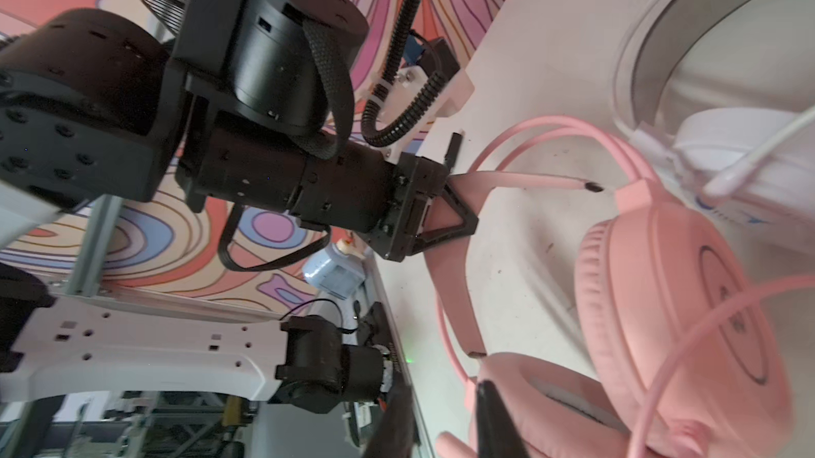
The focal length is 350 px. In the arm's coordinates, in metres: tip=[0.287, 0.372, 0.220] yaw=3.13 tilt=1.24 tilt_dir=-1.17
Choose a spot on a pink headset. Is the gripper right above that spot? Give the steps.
Pink headset: at (698, 390)
Going straight down, the gripper lands at: (604, 415)
Gap right in the image ≈ 0.040 m
Gap up in the image ≈ 0.004 m
Image right, in the arm's axes = (cos(yaw), sin(yaw)) = (cos(3.13), sin(3.13)) = (-1.000, 0.012)
Image up, in the arm's axes = (-sin(yaw), cos(yaw)) = (-0.012, -1.000)
Move = gap right × image right + gap up × image up = 0.040 × (-1.000, 0.012) + 0.004 × (-0.012, -1.000) = (-0.040, -0.004) m
Target = tip + move = (0.287, 0.372) + (-0.040, -0.004) = (0.247, 0.368) m
Length of the move = √((-0.040)² + (-0.004)²) = 0.040 m
Lined up (within 0.02 m)? 0.040 ≥ 0.02, so no
